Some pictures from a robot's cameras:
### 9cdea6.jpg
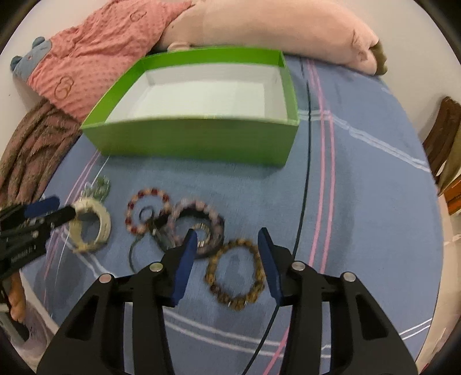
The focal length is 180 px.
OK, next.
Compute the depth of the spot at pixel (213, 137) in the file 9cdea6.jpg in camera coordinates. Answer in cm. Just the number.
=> 17.3
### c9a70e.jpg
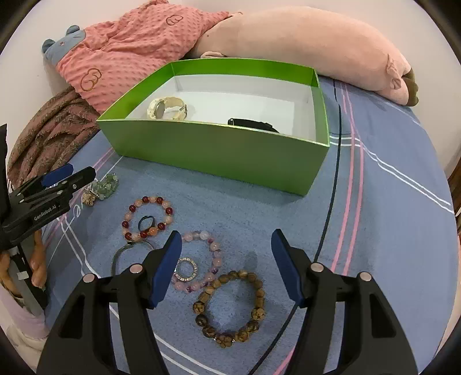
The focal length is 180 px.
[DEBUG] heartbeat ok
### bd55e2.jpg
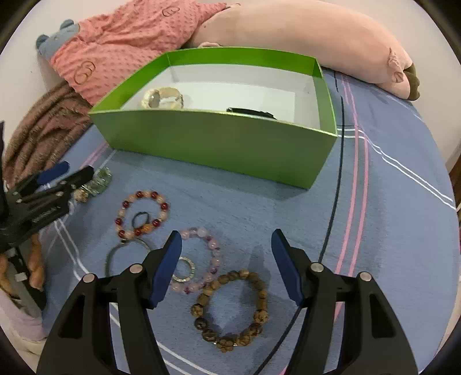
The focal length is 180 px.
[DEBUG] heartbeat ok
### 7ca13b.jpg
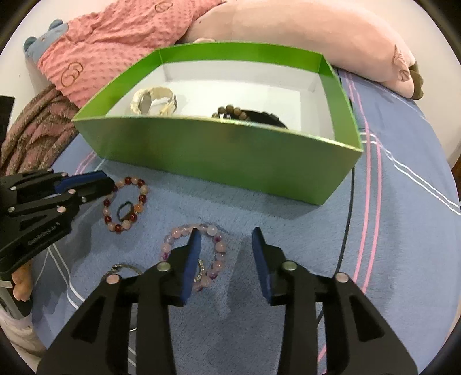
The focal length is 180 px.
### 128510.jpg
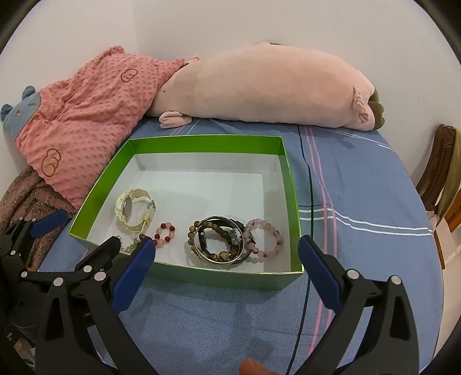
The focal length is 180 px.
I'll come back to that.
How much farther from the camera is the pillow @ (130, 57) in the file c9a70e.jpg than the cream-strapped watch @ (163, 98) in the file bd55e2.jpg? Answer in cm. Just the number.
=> 5.3
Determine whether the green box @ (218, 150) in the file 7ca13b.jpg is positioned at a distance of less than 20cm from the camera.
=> Yes
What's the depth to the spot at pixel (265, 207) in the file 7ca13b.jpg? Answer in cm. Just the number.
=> 14.6
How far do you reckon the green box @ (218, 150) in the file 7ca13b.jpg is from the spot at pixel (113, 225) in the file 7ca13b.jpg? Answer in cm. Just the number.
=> 12.4
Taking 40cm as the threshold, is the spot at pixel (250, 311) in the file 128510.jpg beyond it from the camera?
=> No
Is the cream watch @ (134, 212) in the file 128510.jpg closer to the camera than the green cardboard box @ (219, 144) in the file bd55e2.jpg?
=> No
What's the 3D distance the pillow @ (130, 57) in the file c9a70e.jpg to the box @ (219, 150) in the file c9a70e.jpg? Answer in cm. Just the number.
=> 40.9
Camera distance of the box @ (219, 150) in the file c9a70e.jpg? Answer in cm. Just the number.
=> 16.0
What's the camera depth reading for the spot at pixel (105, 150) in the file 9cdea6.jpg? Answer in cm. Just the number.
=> 21.7
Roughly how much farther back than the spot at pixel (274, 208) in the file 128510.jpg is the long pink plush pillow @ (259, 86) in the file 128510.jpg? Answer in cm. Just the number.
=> 9.5
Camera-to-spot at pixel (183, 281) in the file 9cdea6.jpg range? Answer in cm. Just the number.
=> 7.4
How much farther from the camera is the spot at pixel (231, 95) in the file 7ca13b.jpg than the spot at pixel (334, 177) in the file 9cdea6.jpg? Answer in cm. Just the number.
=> 3.7
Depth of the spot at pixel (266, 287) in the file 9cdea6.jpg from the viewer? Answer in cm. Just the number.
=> 14.8
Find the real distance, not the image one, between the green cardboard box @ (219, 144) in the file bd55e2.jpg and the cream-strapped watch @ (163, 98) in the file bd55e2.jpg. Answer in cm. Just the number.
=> 18.3
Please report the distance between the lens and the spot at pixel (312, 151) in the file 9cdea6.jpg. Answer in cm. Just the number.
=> 21.4
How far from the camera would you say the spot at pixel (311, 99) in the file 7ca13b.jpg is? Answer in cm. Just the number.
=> 21.9
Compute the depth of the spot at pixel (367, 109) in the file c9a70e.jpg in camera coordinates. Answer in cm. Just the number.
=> 27.1
